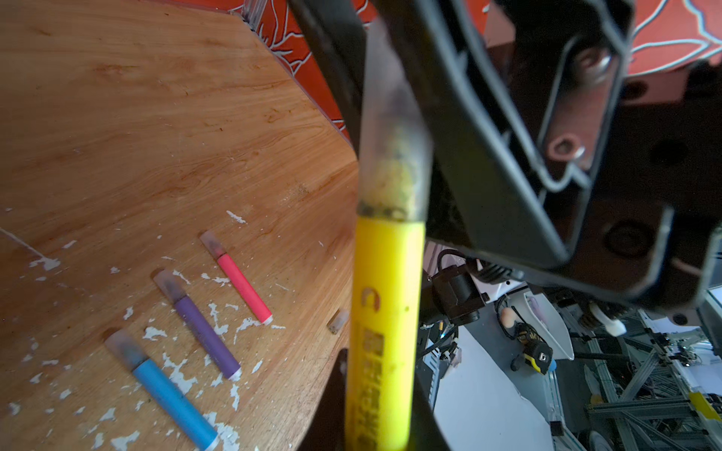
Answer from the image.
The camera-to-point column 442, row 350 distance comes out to 19.8 inches.
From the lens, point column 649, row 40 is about 17.3 inches away.
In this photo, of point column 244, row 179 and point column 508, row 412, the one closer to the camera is point column 244, row 179.
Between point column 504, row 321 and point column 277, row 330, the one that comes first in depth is point column 277, row 330.
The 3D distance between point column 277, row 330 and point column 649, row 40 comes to 29.5 inches.
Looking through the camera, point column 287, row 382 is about 12.0 inches away.
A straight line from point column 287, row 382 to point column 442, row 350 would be 12.7 inches long.
